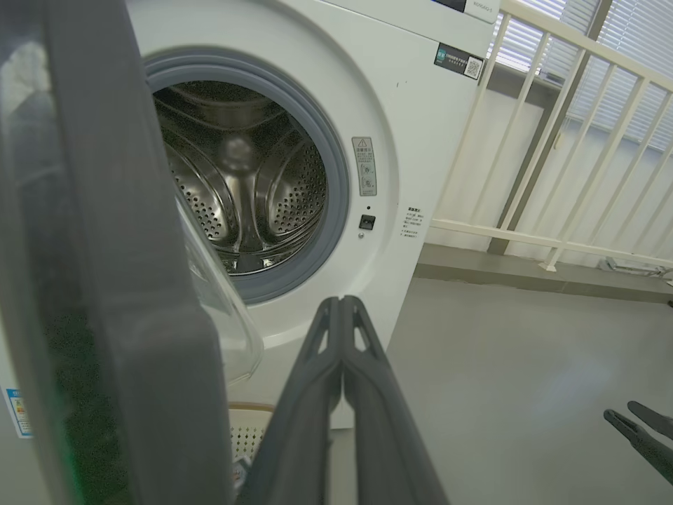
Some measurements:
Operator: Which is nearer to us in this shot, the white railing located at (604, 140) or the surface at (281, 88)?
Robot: surface at (281, 88)
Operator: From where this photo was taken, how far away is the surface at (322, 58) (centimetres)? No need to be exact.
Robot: 38
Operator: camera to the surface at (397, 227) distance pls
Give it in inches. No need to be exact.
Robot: 19
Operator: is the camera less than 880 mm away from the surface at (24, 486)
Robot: yes
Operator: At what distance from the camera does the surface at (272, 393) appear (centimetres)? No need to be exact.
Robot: 58
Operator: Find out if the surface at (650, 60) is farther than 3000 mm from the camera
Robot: no
